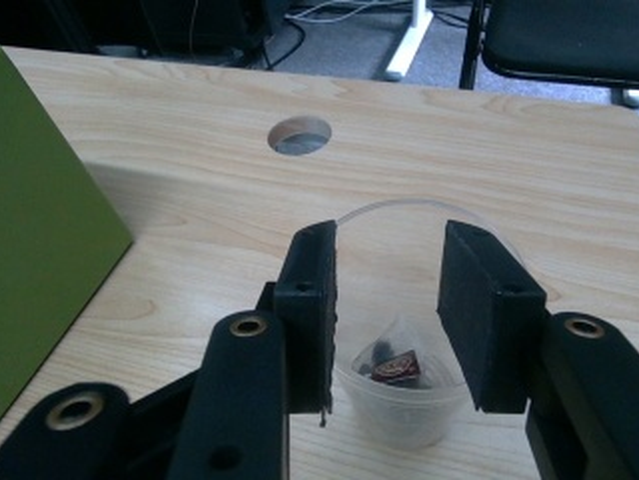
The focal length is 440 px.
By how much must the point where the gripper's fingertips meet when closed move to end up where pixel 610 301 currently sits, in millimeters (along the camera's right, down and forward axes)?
(134, 25, 103)

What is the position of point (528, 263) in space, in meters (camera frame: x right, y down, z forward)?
(0.117, 0.013, 0.235)

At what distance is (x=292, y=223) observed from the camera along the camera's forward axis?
277 millimetres

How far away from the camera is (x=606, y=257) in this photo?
0.23 m

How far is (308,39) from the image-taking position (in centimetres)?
173.3

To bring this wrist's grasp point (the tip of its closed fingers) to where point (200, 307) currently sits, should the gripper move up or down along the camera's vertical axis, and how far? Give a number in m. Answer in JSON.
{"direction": "down", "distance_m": 0.031}

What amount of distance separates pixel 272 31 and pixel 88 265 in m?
1.51

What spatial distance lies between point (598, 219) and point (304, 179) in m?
0.19

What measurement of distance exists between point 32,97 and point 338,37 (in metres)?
1.69

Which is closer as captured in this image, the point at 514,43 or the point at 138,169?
the point at 138,169

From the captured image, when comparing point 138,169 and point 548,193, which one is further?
point 138,169

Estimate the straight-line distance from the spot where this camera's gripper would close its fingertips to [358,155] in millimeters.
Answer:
213

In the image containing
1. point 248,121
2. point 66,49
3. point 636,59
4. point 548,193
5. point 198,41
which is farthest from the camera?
point 198,41

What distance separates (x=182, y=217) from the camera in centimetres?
29.4

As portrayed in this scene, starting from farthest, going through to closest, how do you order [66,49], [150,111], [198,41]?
[198,41], [66,49], [150,111]

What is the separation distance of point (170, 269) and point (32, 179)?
8.5cm

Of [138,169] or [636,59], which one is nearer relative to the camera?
[138,169]

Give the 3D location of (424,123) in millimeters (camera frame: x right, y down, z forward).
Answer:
(80, -89, 327)

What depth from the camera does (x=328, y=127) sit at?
34.3 centimetres

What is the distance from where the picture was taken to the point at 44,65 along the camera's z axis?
0.47 m

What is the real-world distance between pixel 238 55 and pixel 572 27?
122.6 centimetres

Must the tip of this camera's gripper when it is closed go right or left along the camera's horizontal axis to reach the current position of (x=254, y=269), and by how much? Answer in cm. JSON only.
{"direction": "left", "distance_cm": 5.4}

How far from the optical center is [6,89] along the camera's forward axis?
0.19 m

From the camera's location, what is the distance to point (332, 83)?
1.245 feet

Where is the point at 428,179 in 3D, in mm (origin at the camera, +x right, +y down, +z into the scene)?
(73, -41, 288)

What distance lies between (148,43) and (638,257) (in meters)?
1.58

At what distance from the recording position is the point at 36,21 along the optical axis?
1.31 meters
